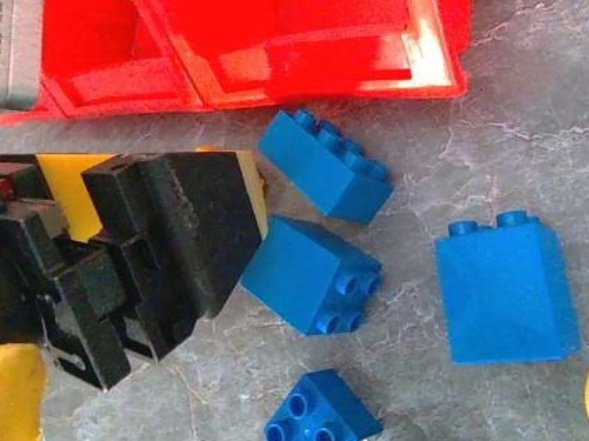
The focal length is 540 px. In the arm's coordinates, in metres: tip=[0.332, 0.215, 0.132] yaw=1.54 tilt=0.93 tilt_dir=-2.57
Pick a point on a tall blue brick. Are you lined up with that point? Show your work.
Tall blue brick: pixel (501, 276)
Where the gripper would land, going straight down: (486, 348)
Offset right in the image ~ 0.006 m
Offset up in the image ~ 0.020 m
Image right, in the arm's axes = (cos(yaw), sin(yaw)) = (cos(1.54), sin(1.54)) = (0.031, 1.000)
Image up, in the arm's axes = (-sin(yaw), cos(yaw)) = (-1.000, 0.031)
Move = offset right * image right + offset up * image up = 0.006 * (0.031, 1.000) + 0.020 * (-1.000, 0.031) = (-0.020, 0.007) m
Goal = tip + move = (0.332, 0.215) + (-0.020, 0.007) = (0.312, 0.222) m
Length of the move = sqrt((-0.020)**2 + 0.007**2) = 0.021 m
Lined up (within 0.02 m)? 0.021 >= 0.02, so no
